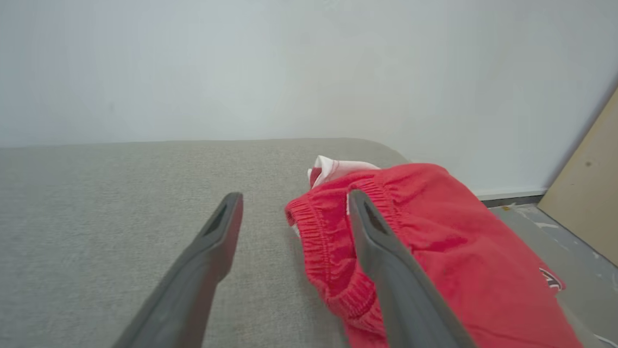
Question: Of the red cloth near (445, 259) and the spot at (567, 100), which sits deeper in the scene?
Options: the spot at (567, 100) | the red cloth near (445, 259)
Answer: the spot at (567, 100)

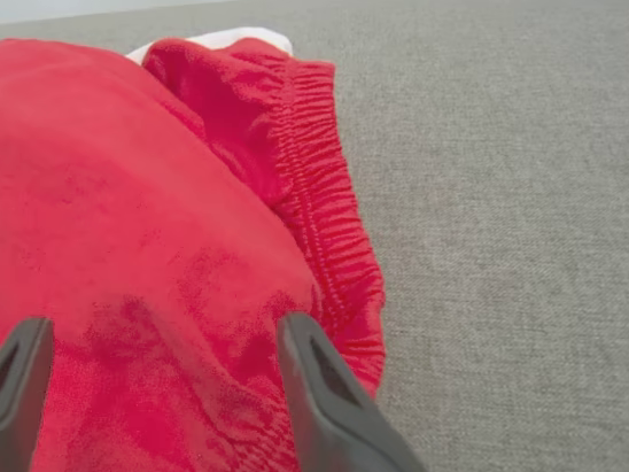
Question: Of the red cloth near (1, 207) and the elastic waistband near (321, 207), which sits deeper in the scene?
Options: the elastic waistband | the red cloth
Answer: the elastic waistband

